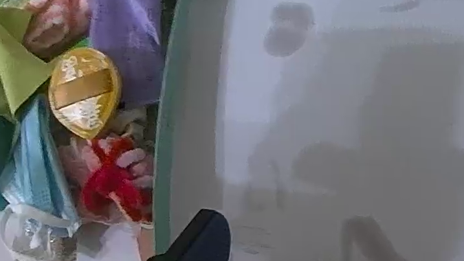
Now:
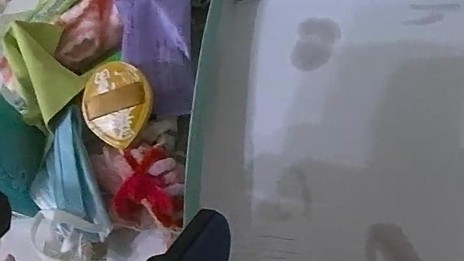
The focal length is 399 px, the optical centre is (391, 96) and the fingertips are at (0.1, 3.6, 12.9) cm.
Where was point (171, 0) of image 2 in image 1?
out of view
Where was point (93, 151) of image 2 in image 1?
[60, 142]
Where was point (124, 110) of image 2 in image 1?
[92, 98]
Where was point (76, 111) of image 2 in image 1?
[43, 100]
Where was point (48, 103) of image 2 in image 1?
[15, 93]
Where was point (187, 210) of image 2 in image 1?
[156, 203]
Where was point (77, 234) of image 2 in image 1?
[46, 230]
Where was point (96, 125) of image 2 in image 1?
[63, 115]
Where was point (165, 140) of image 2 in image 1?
[134, 129]
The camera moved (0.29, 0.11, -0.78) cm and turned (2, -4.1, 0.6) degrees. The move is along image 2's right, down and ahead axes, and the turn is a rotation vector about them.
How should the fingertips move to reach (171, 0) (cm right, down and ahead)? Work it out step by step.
In image 1: out of view, so can't triangulate
Depth by eye ~ 23.5 cm
Right of the camera ~ -14.9 cm
Down from the camera ~ -6.5 cm
Offset = (right, down, depth) - fingertips = (-14.9, -6.5, 23.5) - (0.1, 3.6, 12.9) = (-15.0, -10.1, 10.6) cm
If I closed now, would that point be between the fingertips? no
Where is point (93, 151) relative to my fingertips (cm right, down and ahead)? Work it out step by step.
In image 1: (60, 142)
Lens distortion: too large to triangulate
Depth by eye ~ 20.5 cm
Right of the camera ~ -19.5 cm
Down from the camera ~ 3.6 cm
Offset = (right, down, depth) - fingertips = (-19.5, 3.6, 20.5) - (0.1, 3.6, 12.9) = (-19.6, 0.0, 7.6) cm
If I closed now, would that point be between the fingertips? no
